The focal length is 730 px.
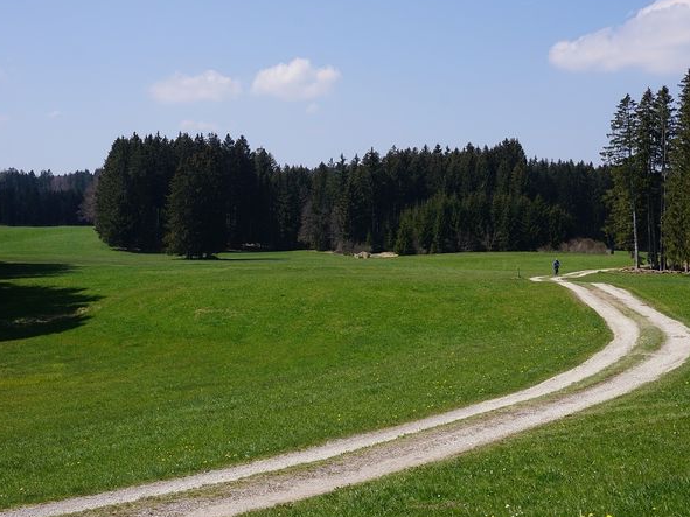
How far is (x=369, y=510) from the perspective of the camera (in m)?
12.3

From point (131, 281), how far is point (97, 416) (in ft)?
118

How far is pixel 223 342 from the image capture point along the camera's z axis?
44382 mm

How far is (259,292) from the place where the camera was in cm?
5370

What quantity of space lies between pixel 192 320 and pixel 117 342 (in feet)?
17.4

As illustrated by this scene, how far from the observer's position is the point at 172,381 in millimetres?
34039

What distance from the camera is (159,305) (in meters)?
52.8

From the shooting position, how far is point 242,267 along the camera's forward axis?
74328 mm

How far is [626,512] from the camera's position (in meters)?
10.8

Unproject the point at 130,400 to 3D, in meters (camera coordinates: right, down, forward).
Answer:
(-8.75, 5.80, 29.71)

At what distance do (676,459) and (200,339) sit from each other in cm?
3511

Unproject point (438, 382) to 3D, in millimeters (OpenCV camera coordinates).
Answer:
(3375, 4475, 26350)

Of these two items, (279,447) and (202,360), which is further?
(202,360)

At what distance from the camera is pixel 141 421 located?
79.7 ft

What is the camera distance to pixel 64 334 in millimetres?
47587

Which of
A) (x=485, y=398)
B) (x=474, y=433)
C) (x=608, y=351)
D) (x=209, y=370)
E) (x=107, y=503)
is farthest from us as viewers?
(x=209, y=370)

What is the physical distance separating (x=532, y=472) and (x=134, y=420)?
51.1 feet

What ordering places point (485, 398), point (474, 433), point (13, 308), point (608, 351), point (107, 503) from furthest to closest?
point (13, 308) → point (608, 351) → point (485, 398) → point (474, 433) → point (107, 503)

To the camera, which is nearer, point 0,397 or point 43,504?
point 43,504

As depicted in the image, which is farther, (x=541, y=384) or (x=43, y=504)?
(x=541, y=384)

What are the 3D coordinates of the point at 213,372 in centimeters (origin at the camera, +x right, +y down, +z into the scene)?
(-653, 567, 3610)

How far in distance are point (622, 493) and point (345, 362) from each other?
2566cm

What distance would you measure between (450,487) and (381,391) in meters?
12.3
